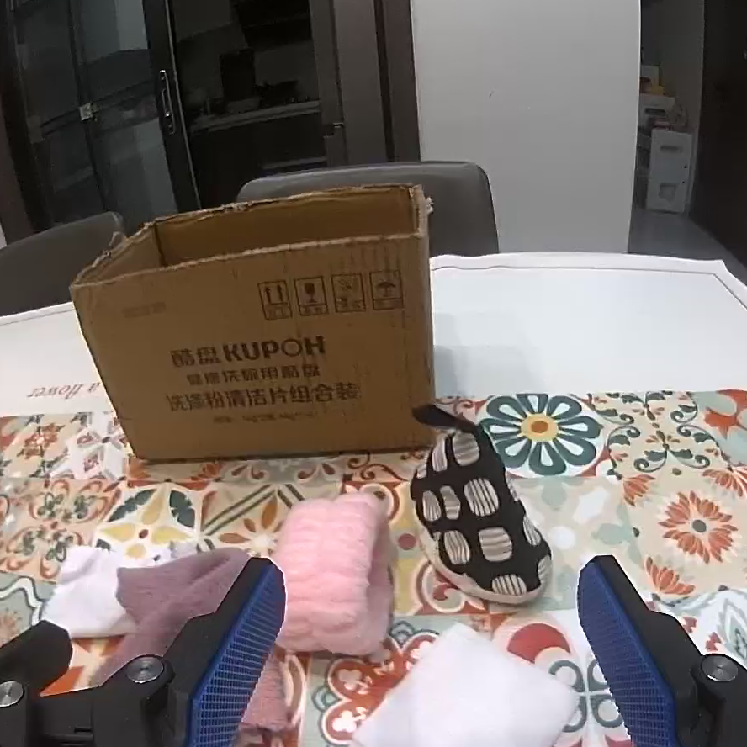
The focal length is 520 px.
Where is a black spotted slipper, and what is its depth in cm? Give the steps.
Position in the image: (480, 539)
Opposite edges: (431, 448), (518, 604)
Apparent size = sqrt((518 - 431)**2 + (604 - 448)**2) = 179 px
Real size ~ 9.3 cm
Distance = focal length * real size / apparent size = 520 * 9.3 / 179 = 27.0 cm
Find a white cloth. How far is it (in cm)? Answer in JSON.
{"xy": [466, 729], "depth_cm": 20.8}
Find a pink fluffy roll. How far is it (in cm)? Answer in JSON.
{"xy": [331, 554], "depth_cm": 22.9}
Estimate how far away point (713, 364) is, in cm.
43.0
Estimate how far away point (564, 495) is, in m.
0.324
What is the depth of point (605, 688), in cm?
22.2
